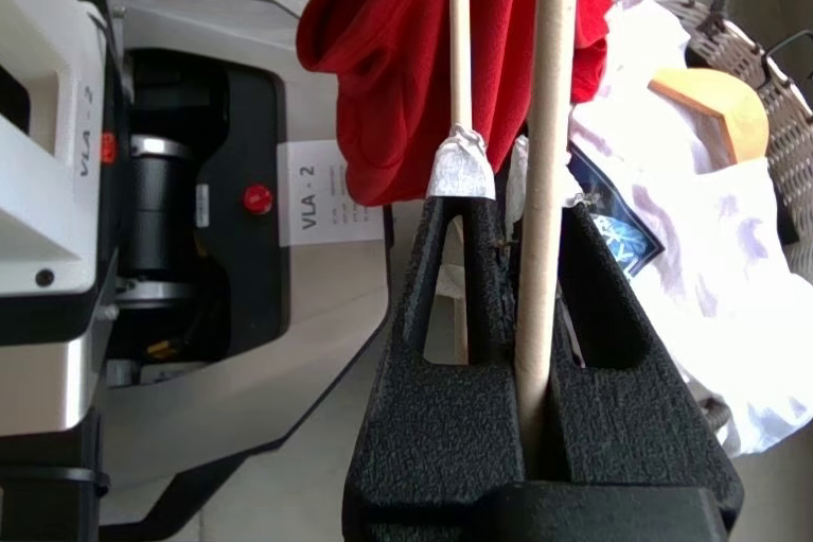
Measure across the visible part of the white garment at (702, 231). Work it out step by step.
Actual size: about 34.2 cm
Edges: (607, 56), (806, 422)
Size in the image = sqrt((806 - 607)^2 + (422 - 56)^2) = 417 px
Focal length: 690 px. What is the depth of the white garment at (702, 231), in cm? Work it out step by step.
Distance from the camera = focal length * actual size / size in the image = 690 * 34.2 / 417 = 56.6 cm
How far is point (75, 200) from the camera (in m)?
0.423
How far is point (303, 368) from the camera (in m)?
0.635
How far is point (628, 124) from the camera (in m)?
0.608
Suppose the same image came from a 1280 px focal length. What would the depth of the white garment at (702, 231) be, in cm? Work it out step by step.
Distance from the camera = focal length * actual size / size in the image = 1280 * 34.2 / 417 = 105.0 cm
